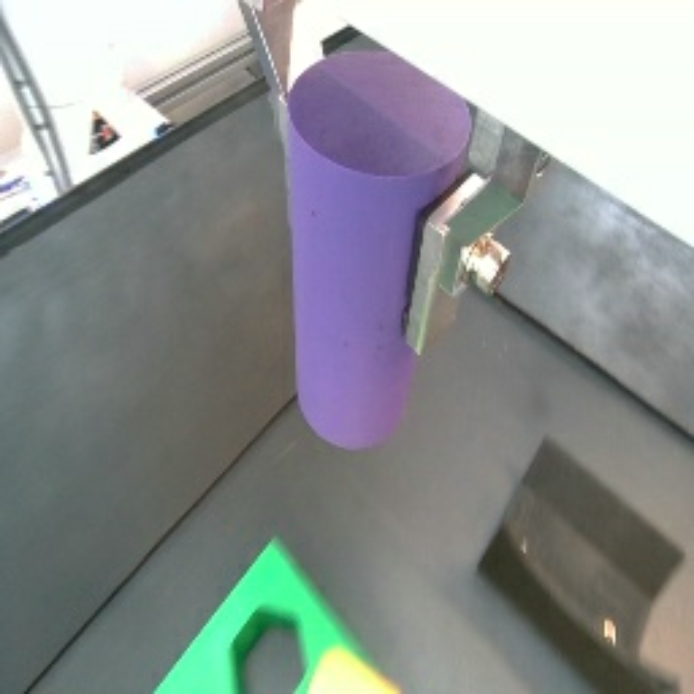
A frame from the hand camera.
- How far is the spot at (161, 473) located from the spot at (142, 524)? I need it in cm. Reply in plain English.
- The Euclidean distance from the spot at (161, 473) to the spot at (142, 524) measures 3.5 cm.
- Determine whether the spot at (63, 207) is positioned at a distance of less than 20 cm from the camera.
- nope
- Distance of the spot at (454, 543) from the lens? I need it in cm. Reply in plain English.
- The picture puts the spot at (454, 543) at a depth of 37.1 cm.
- Given 80 cm, is the spot at (107, 402) nearer the camera than that?
- yep
- is the spot at (161, 473) closer than 90 cm to the camera
- yep
- How far is the spot at (367, 299) from the spot at (638, 261)? I need it in cm. Reply in plain English.
- The estimated distance from the spot at (638, 261) to the spot at (367, 299) is 42.4 cm.
- How far back from the lens is the spot at (638, 261)? I need it in cm. Reply in plain English.
- The spot at (638, 261) lies at roughly 43.3 cm from the camera.
- How much distance separates the camera from the spot at (142, 524)? I need it in cm. Reply in plain English.
- The picture puts the spot at (142, 524) at a depth of 35.6 cm.
